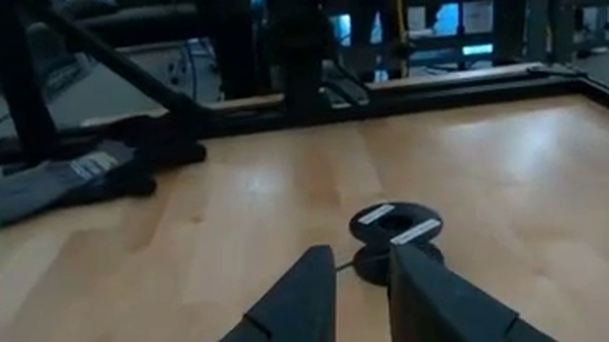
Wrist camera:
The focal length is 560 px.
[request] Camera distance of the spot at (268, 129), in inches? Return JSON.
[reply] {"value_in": 30}
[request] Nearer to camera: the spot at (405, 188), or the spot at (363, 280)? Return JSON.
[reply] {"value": "spot at (363, 280)"}
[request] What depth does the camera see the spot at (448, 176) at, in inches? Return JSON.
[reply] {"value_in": 22}
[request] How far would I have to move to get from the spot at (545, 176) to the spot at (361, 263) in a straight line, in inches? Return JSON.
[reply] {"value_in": 9}
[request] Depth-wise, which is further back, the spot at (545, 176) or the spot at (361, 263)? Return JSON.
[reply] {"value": "spot at (545, 176)"}
